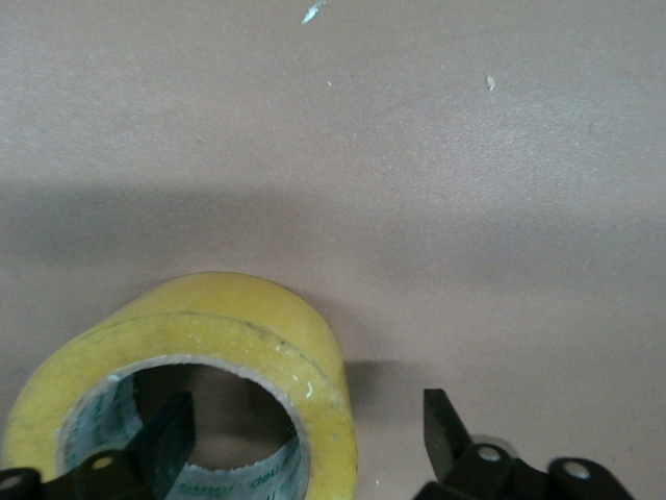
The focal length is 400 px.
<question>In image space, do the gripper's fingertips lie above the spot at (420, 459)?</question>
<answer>Yes.</answer>
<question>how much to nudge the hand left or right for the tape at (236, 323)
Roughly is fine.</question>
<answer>2 cm left.</answer>
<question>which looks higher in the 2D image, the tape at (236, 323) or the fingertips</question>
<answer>The tape at (236, 323).</answer>
